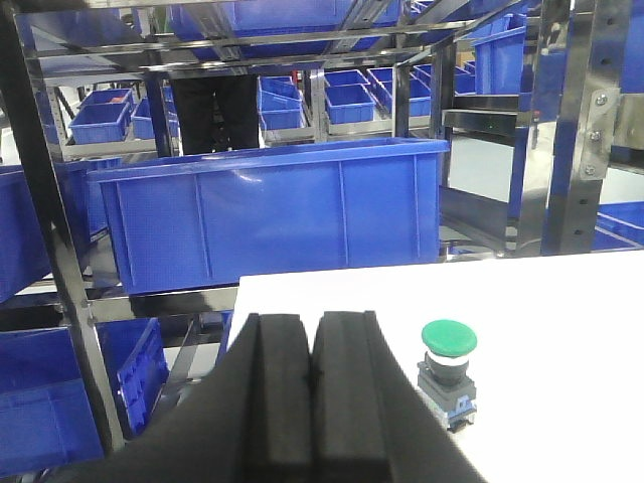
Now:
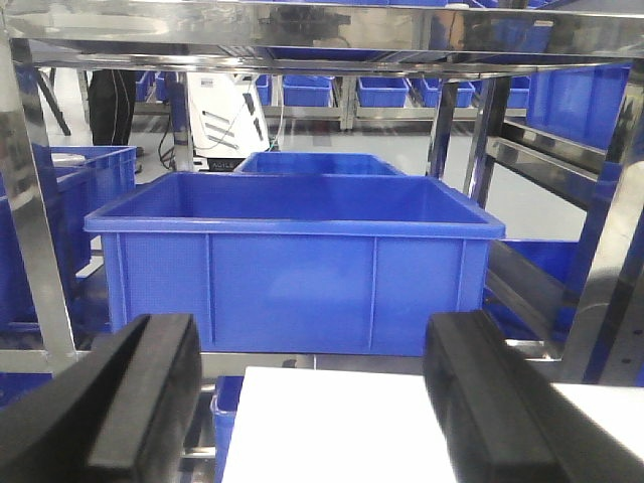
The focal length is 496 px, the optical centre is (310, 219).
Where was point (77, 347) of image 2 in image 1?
[89, 297]
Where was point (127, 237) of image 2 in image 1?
[125, 186]
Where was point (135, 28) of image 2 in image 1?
out of view
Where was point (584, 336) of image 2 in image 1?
[530, 236]
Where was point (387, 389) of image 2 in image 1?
[361, 277]
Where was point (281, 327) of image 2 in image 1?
[268, 255]
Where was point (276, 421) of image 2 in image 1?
[268, 304]
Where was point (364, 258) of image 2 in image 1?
[332, 183]
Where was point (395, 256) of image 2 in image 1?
[359, 178]
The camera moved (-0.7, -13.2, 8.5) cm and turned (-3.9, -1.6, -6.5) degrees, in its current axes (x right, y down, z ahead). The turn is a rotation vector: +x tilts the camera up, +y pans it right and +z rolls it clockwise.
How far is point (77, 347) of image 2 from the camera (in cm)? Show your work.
Match in image 1: (89, 297)
Lens distortion: small
Without the rotation = (89, 297) rotated by (3.9, 1.6, 6.5) degrees = (101, 238)
Parallax in y = 238 - 347 = -109 px
Pixels from centre = 238 - 219 = 19 px
Depth = (focal length · move down - pixels from centre · move ahead) / parallax = (496 · (-13.2) - 19 · 8.5) / (-109) = (-6547.2 - 161.5) / (-109) = -6708.7 / (-109) = 61.5 cm
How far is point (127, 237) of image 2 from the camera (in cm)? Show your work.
Match in image 1: (125, 186)
Lens distortion: small
Without the rotation = (125, 186) rotated by (3.9, 1.6, 6.5) degrees = (146, 132)
Parallax in y = 132 - 237 = -105 px
Pixels from centre = 132 - 219 = -87 px
Depth = (focal length · move down - pixels from centre · move ahead) / parallax = (496 · (-13.2) - (-87) · 8.5) / (-105) = (-6547.2 - (-739.5)) / (-105) = -5807.7 / (-105) = 55.3 cm
